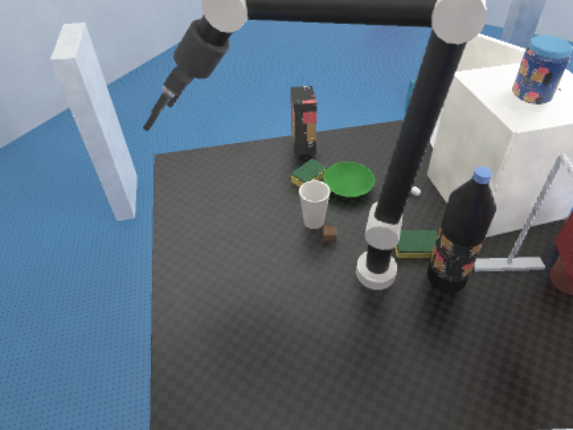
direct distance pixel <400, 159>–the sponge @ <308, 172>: 0.48m
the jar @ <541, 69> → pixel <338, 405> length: 0.75m
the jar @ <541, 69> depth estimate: 0.83m
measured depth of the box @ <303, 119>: 1.21m
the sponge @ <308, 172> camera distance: 1.20m
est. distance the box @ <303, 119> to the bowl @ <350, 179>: 0.21m
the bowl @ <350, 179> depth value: 1.21m
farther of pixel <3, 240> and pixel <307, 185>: Pixel <3, 240>
